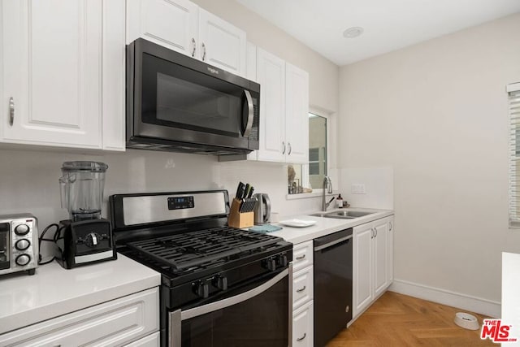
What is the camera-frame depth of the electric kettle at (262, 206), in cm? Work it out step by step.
Opposite edges: (261, 193), (263, 223)
Real span across the view: about 23.4 cm
Span in pixels = sqrt((263 - 261)^2 + (223 - 193)^2) = 30 px
Focal length: about 280 px
Depth = focal length * real span / span in pixels = 280 * 23.4 / 30 = 218.4 cm
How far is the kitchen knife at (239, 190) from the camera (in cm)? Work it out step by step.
Opposite edges: (242, 182), (238, 199)
Real span across the view: about 12.8 cm
Span in pixels = sqrt((242 - 238)^2 + (199 - 182)^2) = 17 px
Depth = focal length * real span / span in pixels = 280 * 12.8 / 17 = 210.8 cm
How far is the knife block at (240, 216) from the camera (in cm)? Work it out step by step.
Opposite edges: (240, 199), (240, 229)
Real span across the view: about 20.3 cm
Span in pixels = 229 - 199 = 30 px
Depth = focal length * real span / span in pixels = 280 * 20.3 / 30 = 189.5 cm
